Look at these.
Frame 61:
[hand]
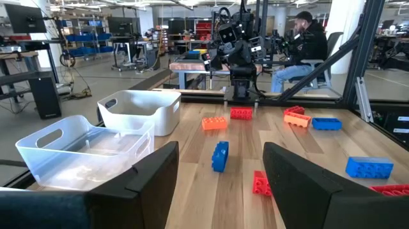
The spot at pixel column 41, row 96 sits 2.63 metres from the camera.
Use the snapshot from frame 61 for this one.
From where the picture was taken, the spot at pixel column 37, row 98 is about 2.62 metres away.
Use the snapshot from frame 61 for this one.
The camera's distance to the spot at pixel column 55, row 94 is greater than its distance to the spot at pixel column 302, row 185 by 2.65 metres.
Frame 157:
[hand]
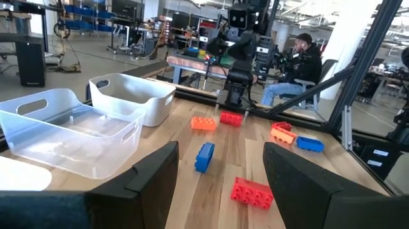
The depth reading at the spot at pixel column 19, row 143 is 0.31 metres.
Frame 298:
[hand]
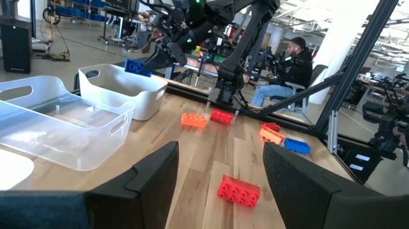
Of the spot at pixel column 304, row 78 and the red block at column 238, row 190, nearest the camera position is the red block at column 238, row 190.
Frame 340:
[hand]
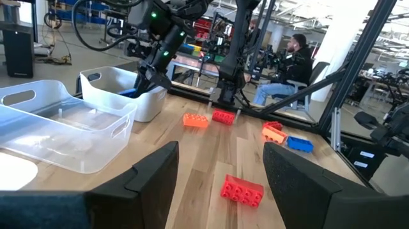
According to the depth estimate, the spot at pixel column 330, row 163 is 0.54 metres from the camera.
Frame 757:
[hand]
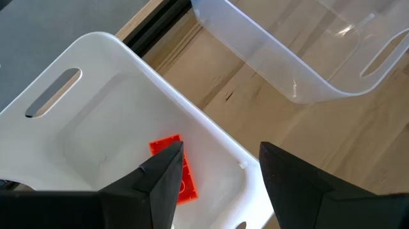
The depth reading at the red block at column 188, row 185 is 0.20 metres.
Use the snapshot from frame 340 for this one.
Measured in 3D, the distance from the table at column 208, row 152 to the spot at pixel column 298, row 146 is 0.28 metres.
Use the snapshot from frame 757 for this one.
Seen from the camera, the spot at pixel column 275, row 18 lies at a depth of 0.24 metres.
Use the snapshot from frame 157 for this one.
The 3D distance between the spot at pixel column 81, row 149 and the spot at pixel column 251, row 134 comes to 0.42 metres.
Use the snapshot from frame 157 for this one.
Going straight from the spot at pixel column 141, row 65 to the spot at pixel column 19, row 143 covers 4.29 metres.
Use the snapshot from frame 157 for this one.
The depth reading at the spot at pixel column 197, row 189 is 0.34 metres.
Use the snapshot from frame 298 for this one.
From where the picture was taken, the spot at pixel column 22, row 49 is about 2.45 metres away.
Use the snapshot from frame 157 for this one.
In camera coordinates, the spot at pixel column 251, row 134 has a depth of 0.58 metres.
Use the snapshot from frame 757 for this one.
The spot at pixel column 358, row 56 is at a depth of 0.23 metres.
